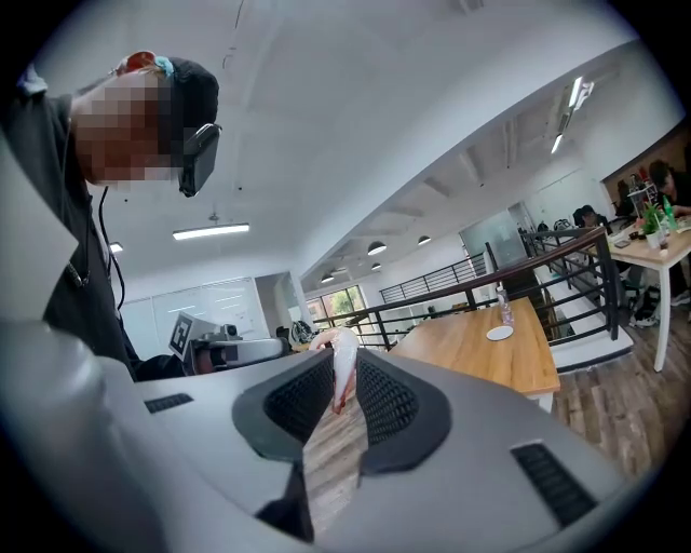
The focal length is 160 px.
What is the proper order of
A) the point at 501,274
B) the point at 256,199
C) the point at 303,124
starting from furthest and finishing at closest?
the point at 256,199 > the point at 303,124 > the point at 501,274

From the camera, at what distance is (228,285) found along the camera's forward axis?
257.8 cm

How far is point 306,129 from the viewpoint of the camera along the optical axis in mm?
1704

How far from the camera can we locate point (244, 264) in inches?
112.06

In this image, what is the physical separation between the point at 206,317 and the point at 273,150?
9.278 ft

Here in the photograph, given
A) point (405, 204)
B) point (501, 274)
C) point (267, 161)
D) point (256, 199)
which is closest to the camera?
point (501, 274)

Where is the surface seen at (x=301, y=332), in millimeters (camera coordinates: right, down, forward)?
(-696, 859, 2296)

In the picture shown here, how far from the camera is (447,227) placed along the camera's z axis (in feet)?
17.65

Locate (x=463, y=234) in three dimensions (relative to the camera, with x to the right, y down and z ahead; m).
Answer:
(4.400, -1.506, 5.421)

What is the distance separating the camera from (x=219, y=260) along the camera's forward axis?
8.532 feet

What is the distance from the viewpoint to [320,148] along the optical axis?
2.04m

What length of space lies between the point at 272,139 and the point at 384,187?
5.408ft

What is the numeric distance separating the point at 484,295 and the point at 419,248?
9.851 feet

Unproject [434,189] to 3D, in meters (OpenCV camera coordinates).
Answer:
(2.542, -2.512, 4.206)

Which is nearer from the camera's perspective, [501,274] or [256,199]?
[501,274]

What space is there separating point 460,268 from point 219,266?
6834 mm

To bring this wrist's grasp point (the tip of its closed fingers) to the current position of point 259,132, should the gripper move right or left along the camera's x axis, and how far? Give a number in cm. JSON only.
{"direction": "left", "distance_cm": 111.0}

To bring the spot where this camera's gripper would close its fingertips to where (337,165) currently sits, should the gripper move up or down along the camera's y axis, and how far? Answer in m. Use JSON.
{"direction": "up", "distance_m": 1.540}

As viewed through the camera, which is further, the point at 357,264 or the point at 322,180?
the point at 357,264

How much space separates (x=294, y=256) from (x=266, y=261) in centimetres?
61.1

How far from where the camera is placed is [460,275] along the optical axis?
5132 millimetres

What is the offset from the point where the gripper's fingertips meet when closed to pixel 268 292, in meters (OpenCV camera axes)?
(-2.696, 0.551, 5.042)

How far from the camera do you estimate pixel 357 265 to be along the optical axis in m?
6.46

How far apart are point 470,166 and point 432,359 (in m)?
4.87

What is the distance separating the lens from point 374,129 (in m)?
1.45

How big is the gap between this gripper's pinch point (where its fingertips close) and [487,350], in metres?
0.82

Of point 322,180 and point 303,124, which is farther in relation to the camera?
point 322,180
